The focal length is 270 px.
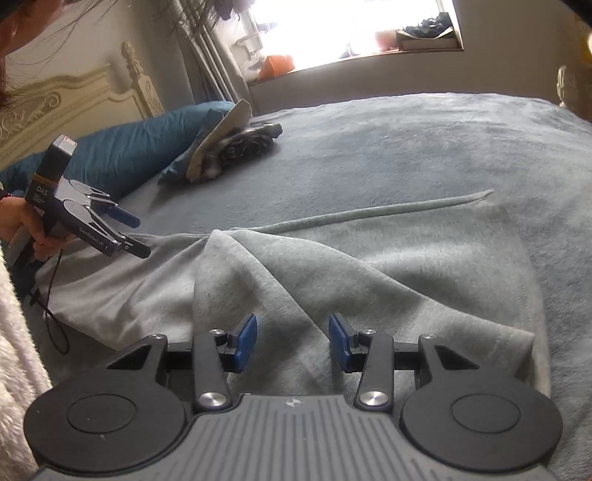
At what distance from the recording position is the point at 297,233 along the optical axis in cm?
30.8

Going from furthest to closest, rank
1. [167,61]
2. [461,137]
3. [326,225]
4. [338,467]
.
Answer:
[167,61] > [461,137] > [326,225] > [338,467]

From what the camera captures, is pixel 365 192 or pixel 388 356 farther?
pixel 365 192

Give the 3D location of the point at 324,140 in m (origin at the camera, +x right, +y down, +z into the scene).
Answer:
(0.063, -0.235, 0.542)

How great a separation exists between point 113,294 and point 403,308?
374mm

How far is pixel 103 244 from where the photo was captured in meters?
0.253

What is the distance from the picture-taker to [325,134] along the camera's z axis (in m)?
0.574

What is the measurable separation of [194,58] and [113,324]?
1787 millimetres

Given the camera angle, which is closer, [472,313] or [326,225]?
[472,313]

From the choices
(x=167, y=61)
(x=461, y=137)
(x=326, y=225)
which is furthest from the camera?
(x=167, y=61)

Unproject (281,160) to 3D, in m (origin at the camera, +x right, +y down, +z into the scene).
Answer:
(-0.026, -0.180, 0.521)

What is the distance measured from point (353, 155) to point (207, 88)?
4.997 feet

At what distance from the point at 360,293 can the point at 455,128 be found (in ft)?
1.470

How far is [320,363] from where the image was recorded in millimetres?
148

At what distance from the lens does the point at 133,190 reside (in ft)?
2.739

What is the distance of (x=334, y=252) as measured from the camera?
20.6 cm

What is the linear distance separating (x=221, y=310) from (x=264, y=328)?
42 mm

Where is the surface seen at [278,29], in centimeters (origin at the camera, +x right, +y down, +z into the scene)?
(-14.5, -196.7, 183.2)

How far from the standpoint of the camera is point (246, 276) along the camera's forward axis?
8.01 inches

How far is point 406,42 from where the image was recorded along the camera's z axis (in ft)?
3.621

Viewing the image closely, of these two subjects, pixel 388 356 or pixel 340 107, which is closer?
pixel 388 356

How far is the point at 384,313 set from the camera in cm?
17.2

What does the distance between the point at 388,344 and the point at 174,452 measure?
0.250 ft
